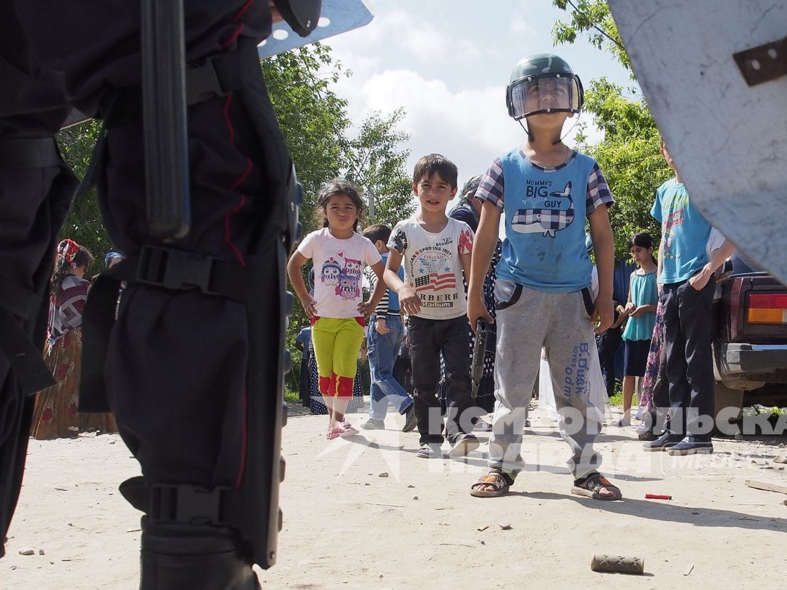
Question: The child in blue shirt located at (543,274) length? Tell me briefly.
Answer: The longest visible dimension of the child in blue shirt located at (543,274) is 3.7 ft.

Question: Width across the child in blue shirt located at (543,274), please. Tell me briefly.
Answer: The width of the child in blue shirt located at (543,274) is 1.2 ft.

